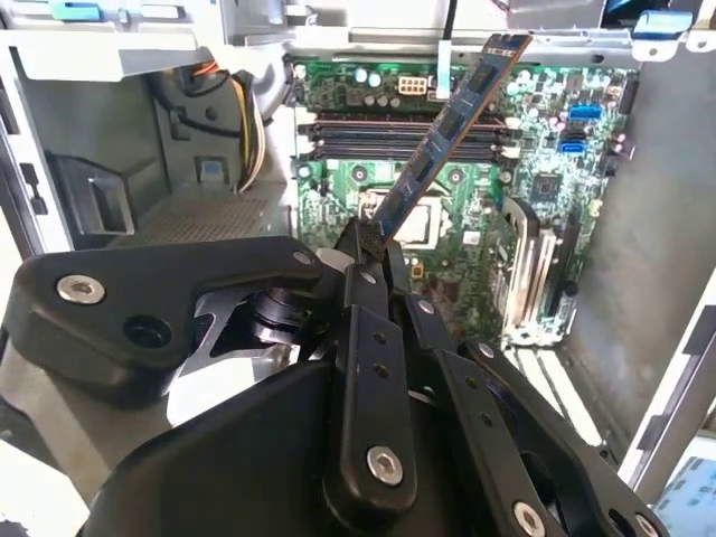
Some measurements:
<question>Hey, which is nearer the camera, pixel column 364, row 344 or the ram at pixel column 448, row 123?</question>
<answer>pixel column 364, row 344</answer>
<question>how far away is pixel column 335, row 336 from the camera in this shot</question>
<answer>9.7 cm</answer>
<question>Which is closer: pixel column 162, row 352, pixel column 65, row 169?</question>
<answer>pixel column 162, row 352</answer>
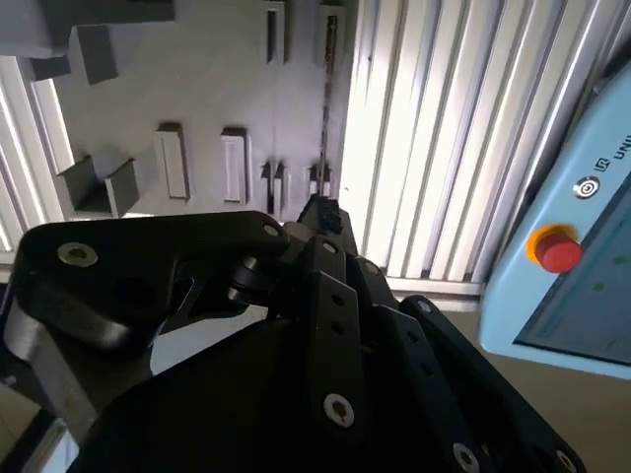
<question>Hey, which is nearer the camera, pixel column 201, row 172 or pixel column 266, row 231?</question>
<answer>pixel column 266, row 231</answer>
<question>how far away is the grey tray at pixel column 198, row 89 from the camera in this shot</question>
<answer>27.1 cm</answer>
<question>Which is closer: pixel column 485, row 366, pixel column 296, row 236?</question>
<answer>pixel column 485, row 366</answer>
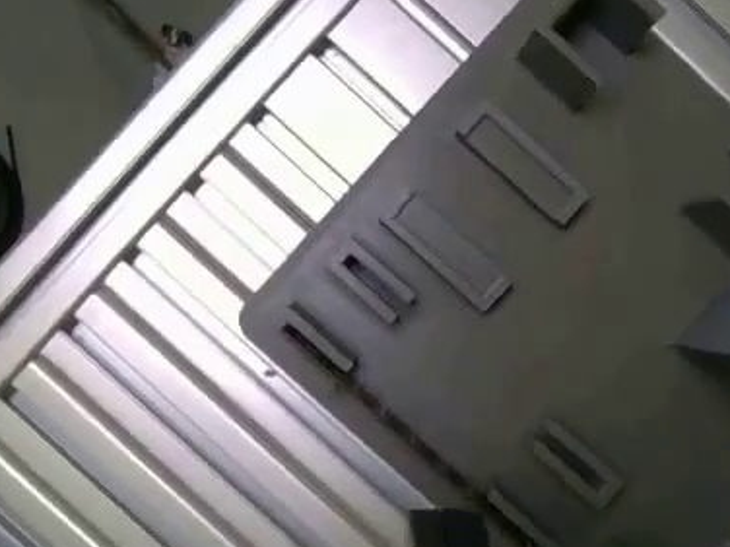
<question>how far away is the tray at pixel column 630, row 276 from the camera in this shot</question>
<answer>31.7 cm</answer>
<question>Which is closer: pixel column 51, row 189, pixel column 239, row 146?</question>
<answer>pixel column 239, row 146</answer>
